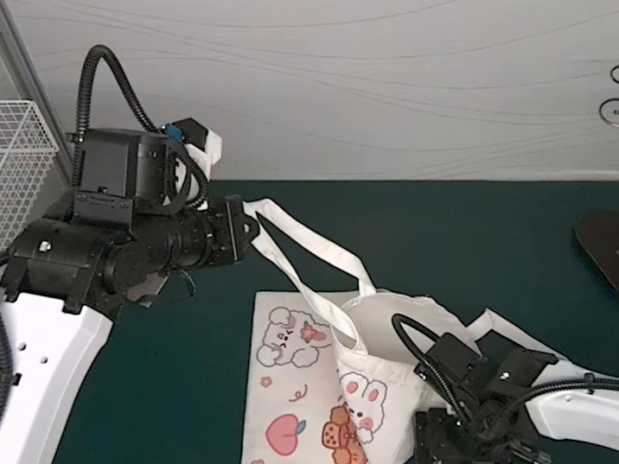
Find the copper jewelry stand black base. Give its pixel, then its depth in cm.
(607, 242), 111.1 cm
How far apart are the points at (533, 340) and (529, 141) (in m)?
0.41
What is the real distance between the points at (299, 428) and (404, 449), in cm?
16.4
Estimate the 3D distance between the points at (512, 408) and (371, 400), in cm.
25.4
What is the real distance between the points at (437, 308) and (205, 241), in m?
0.42
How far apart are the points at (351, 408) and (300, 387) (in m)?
0.16
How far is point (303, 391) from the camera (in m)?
0.94
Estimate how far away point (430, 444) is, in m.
0.77
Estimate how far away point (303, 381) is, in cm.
96.1
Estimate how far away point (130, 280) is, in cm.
48.6
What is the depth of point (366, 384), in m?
0.81
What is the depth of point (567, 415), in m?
0.57
